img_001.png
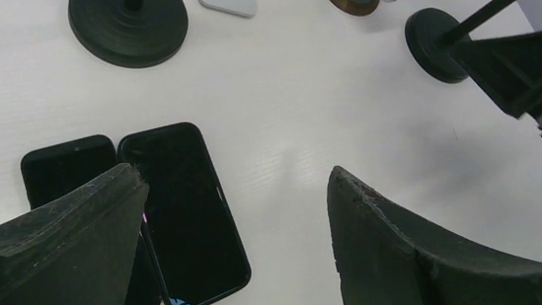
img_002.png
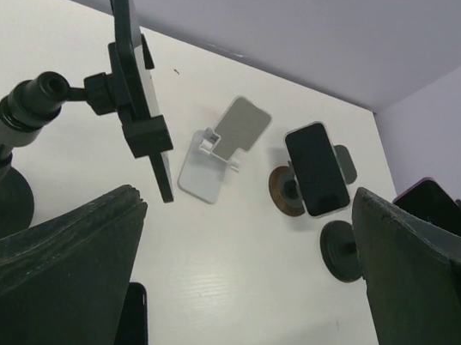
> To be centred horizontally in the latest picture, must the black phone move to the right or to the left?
left
